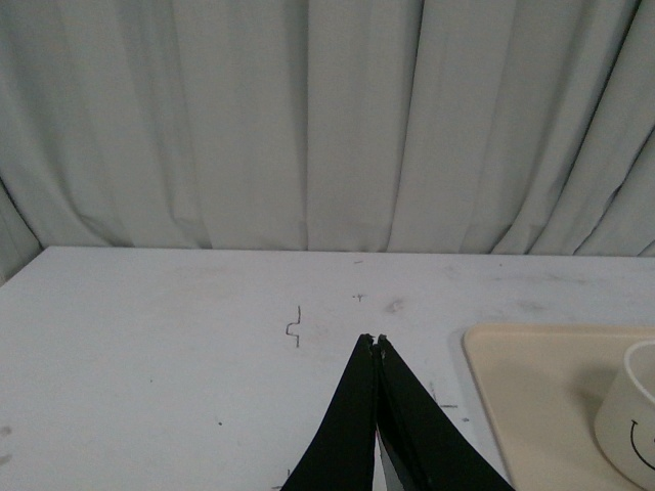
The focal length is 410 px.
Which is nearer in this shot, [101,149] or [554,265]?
[101,149]

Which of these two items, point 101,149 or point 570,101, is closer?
point 570,101

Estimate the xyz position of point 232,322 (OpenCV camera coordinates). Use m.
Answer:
(-0.111, 0.084, 0.480)

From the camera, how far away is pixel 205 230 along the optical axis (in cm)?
59.0

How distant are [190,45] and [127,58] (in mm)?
71

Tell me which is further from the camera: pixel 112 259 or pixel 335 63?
pixel 112 259

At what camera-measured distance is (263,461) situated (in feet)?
1.08

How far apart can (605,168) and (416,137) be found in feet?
0.80

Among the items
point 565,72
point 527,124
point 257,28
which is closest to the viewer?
point 257,28

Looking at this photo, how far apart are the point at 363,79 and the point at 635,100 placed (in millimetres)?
307

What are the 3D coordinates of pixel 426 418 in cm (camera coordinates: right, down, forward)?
(1.7, 2.9, 7.1)

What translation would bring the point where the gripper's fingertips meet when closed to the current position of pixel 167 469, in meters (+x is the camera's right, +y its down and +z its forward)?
(-0.136, 0.152, 0.221)

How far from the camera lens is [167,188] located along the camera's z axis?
539mm

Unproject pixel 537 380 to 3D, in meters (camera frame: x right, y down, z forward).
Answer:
(0.214, 0.131, 0.412)

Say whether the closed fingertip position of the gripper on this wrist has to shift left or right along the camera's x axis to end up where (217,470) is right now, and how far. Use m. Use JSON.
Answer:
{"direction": "left", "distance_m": 0.096}

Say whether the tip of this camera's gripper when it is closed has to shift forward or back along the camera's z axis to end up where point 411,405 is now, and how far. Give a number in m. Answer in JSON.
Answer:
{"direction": "back", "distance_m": 0.027}

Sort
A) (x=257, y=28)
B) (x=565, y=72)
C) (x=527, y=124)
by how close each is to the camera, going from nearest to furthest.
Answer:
(x=257, y=28)
(x=565, y=72)
(x=527, y=124)

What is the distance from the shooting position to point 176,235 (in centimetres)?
59.3

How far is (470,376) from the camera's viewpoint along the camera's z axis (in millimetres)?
415

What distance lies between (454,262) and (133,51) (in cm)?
48.5

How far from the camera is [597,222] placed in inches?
22.48

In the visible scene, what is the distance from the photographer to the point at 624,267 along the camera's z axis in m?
0.60

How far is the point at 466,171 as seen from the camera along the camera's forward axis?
51.4cm

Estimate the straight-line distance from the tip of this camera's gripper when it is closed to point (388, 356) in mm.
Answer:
13

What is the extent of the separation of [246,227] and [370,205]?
0.18 meters

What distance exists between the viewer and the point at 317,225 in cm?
57.6

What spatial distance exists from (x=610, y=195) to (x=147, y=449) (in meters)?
0.61
